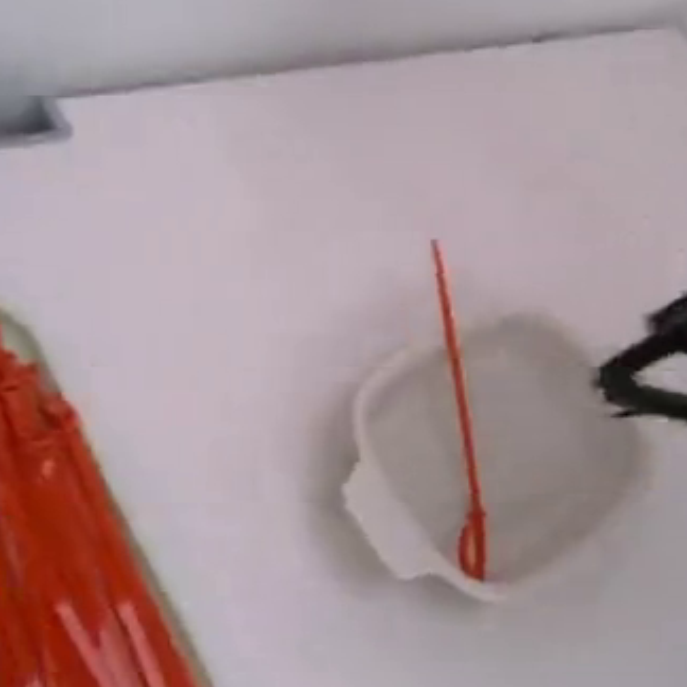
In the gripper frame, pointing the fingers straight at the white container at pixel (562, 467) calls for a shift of 11.3 cm right and 24.3 cm down.
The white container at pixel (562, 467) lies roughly 44.0 cm from the fingertips.
